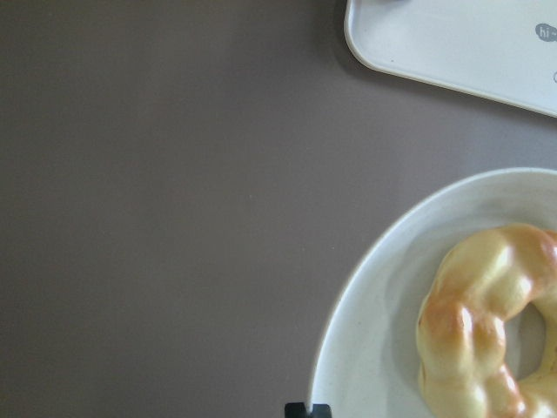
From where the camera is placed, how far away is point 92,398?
0.959 feet

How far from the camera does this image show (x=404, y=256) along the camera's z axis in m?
0.178

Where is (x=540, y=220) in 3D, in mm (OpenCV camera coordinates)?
(125, 4, 193)

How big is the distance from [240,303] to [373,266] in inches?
6.46

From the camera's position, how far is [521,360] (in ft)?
0.611

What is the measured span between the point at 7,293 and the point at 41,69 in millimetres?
156

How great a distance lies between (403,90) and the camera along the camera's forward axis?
345 millimetres

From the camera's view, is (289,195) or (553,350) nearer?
(553,350)

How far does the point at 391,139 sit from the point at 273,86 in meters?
0.109

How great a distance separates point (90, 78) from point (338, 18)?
7.79 inches

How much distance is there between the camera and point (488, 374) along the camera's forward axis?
0.163m

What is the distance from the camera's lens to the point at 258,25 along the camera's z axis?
0.314m

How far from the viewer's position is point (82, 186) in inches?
11.32

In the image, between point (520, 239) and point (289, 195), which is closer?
point (520, 239)

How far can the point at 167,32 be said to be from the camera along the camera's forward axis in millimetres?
298

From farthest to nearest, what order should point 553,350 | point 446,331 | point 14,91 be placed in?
point 14,91
point 553,350
point 446,331

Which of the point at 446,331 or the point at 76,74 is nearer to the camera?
the point at 446,331

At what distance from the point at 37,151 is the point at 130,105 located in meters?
0.071

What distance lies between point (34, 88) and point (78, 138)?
0.144 feet

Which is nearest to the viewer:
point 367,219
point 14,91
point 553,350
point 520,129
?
point 553,350

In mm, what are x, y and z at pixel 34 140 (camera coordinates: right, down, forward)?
(-169, -49, 279)

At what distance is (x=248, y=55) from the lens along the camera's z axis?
31.3 cm

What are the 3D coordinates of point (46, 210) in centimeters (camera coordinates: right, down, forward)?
(-16.2, -0.1, 28.2)
